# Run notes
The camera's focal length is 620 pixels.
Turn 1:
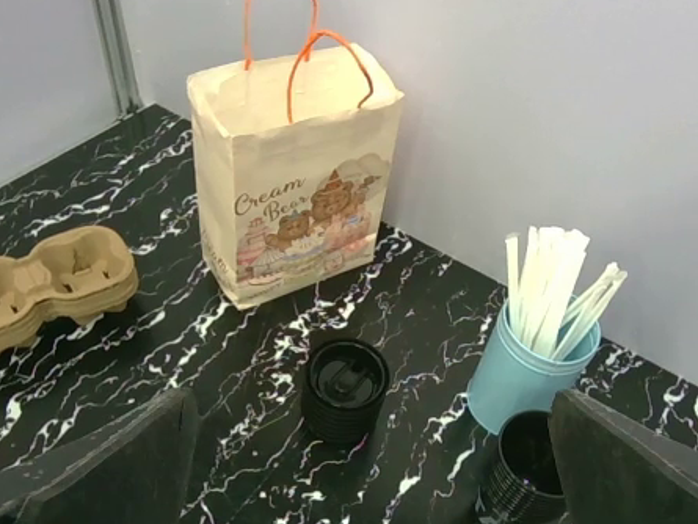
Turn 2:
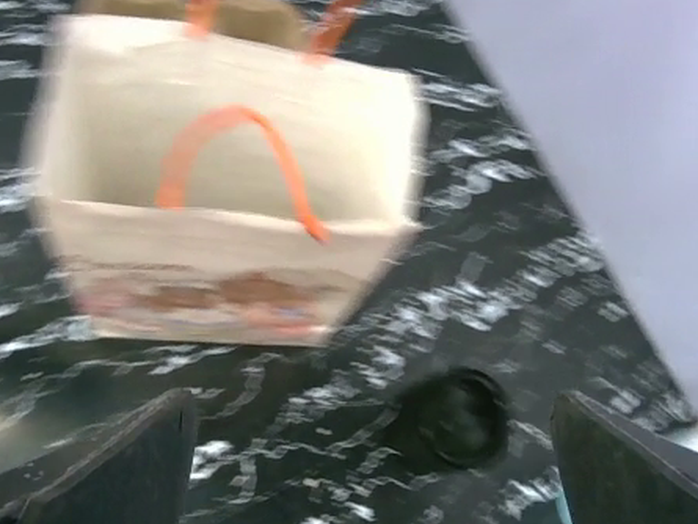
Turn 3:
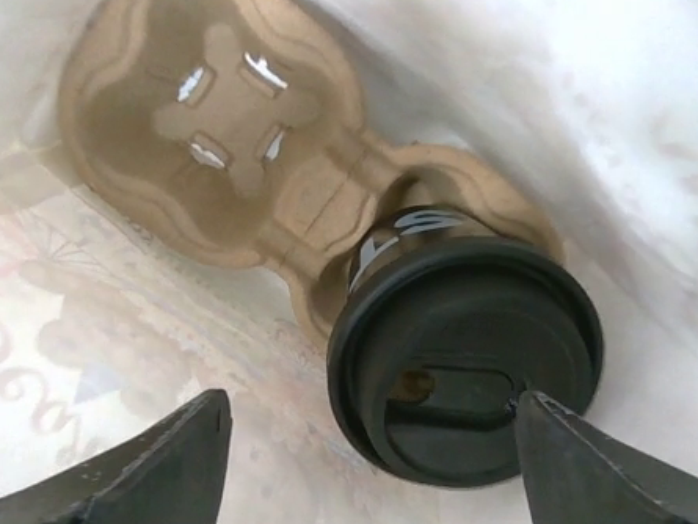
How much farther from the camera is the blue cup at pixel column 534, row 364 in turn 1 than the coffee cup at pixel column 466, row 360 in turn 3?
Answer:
43.4 cm
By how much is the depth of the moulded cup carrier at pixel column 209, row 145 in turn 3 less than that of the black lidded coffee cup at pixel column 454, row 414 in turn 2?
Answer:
30.8 cm
